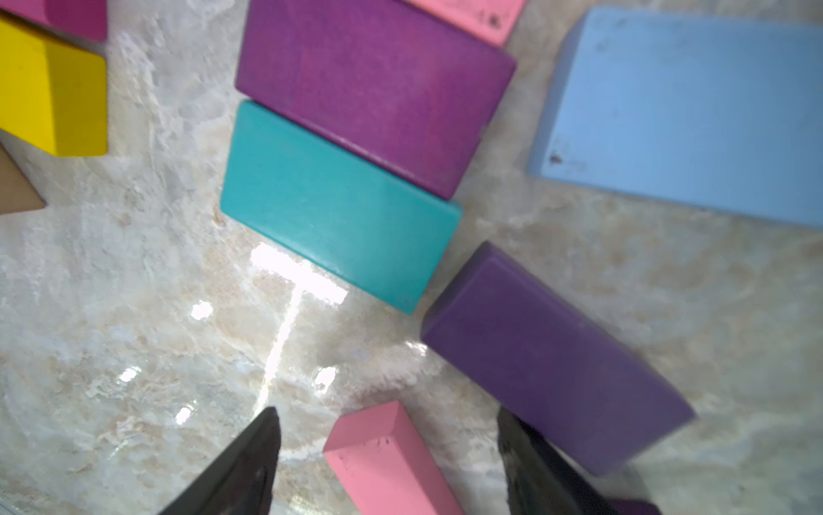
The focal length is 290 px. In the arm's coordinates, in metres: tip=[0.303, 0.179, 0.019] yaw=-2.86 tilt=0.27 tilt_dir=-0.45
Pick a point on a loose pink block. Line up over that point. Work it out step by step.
Loose pink block: at (383, 464)
Going straight down, the gripper lands at: (395, 422)
Offset right in the image ≈ -0.003 m
Offset up in the image ≈ -0.013 m
Image right, in the arm's axes = (cos(yaw), sin(yaw)) = (cos(-2.86), sin(-2.86)) = (-0.961, -0.278)
Image up, in the arm's axes = (-sin(yaw), cos(yaw)) = (0.278, -0.961)
Move = offset right × image right + offset up × image up = -0.003 × (-0.961, -0.278) + (-0.013) × (0.278, -0.961) = (-0.001, 0.013) m
Goal = tip + move = (0.303, 0.179) + (-0.001, 0.013) = (0.302, 0.192) m
Distance to move = √((-0.001)² + 0.013²) = 0.013 m
Lined up already (within 0.02 m)? 0.013 < 0.02, so yes
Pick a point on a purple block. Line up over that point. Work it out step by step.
Purple block: at (552, 378)
Going straight down, the gripper lands at: (395, 422)
Offset right in the image ≈ 0.042 m
Offset up in the image ≈ 0.027 m
Image right, in the arm's axes = (cos(yaw), sin(yaw)) = (cos(-2.86), sin(-2.86)) = (-0.961, -0.278)
Image up, in the arm's axes = (-sin(yaw), cos(yaw)) = (0.278, -0.961)
Move = offset right × image right + offset up × image up = 0.042 × (-0.961, -0.278) + 0.027 × (0.278, -0.961) = (-0.033, -0.038) m
Goal = tip + move = (0.303, 0.179) + (-0.033, -0.038) = (0.270, 0.141) m
Distance to move = √((-0.033)² + (-0.038)²) = 0.050 m
Lined up already (within 0.02 m)? 0.050 ≥ 0.02, so no
